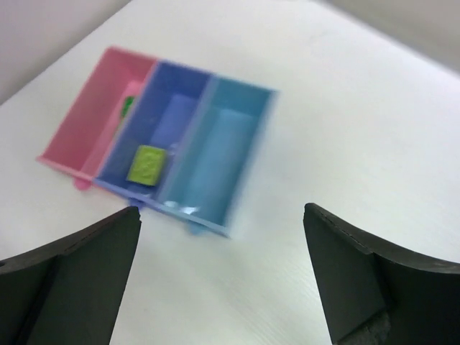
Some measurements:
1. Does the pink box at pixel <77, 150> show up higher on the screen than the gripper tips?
Yes.
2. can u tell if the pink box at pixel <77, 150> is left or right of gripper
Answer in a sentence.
The side of the gripper that the pink box at pixel <77, 150> is on is the left.
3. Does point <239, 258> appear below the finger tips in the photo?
Yes.
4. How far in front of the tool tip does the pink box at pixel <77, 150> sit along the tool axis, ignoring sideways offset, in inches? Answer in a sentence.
Counting only the direction the gripper points, the pink box at pixel <77, 150> is ahead of the jaw tips by 7 in.
